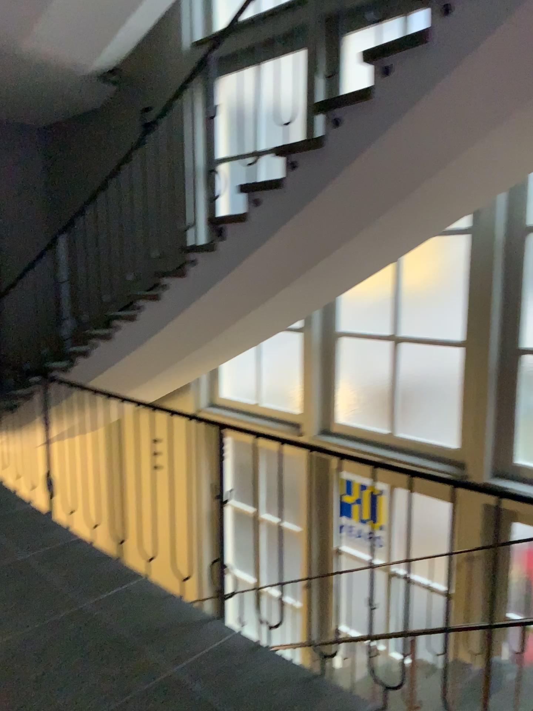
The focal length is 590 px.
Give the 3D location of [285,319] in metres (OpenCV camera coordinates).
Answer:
(0.16, -0.22, 4.52)

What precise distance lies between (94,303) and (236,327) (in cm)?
111

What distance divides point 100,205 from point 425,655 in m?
3.53

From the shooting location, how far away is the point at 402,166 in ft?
9.41

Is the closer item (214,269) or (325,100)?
(325,100)

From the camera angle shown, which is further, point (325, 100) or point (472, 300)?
point (472, 300)

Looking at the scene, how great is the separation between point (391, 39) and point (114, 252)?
97.0 inches

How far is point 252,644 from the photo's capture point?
2.49 metres

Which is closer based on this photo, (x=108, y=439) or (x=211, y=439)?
(x=211, y=439)

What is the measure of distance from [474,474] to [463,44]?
3116 millimetres

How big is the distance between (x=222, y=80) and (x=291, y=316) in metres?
1.78

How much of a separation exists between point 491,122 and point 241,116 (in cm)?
134

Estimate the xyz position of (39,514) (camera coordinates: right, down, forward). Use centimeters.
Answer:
(-150, 110, 390)

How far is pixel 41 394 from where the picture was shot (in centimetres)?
379

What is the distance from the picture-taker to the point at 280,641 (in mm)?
2486

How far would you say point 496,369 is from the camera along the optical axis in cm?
421

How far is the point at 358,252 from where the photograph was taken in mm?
3592

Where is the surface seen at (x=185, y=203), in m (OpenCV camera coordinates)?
(-0.49, -0.90, 3.66)

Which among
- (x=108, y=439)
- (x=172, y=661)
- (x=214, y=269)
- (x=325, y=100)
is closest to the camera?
(x=172, y=661)

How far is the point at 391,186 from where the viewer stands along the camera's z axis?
119 inches

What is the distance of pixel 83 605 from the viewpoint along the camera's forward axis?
9.09 ft

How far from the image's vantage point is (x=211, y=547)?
2.65 metres

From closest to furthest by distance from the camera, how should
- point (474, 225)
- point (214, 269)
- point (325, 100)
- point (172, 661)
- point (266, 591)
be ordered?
1. point (172, 661)
2. point (266, 591)
3. point (325, 100)
4. point (214, 269)
5. point (474, 225)
